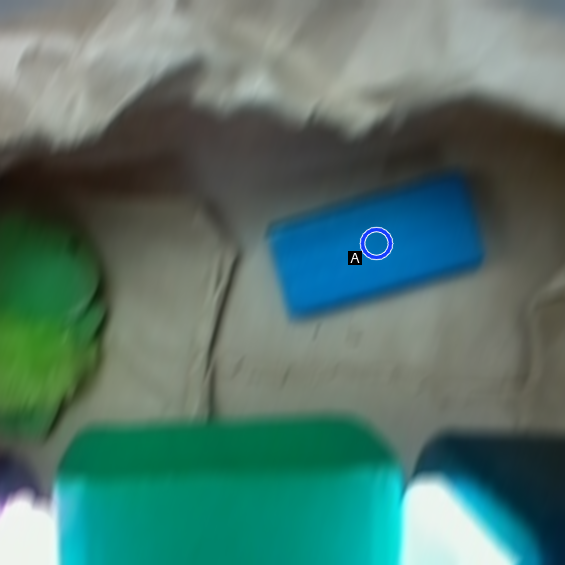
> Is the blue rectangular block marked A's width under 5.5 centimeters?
yes
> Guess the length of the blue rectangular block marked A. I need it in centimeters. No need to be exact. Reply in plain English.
It comes to about 6 centimeters.
